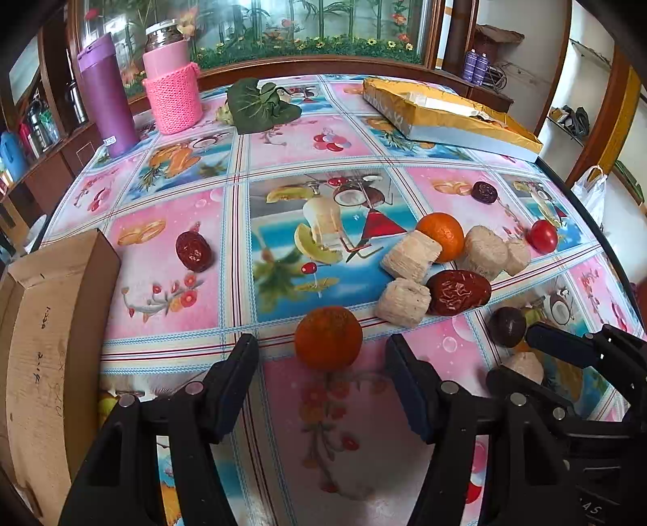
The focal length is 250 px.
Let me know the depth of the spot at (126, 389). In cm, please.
10
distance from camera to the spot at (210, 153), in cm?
24
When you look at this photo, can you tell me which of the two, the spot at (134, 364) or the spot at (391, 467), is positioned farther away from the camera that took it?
spot at (134, 364)
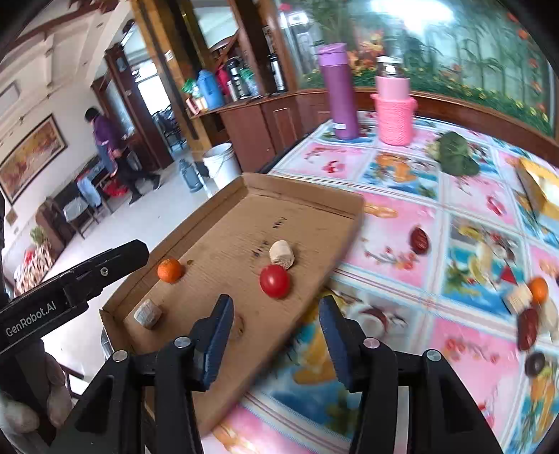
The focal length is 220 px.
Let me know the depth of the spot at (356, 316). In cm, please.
18
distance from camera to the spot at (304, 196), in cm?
29
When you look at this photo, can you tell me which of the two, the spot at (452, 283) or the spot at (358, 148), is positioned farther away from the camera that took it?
spot at (358, 148)
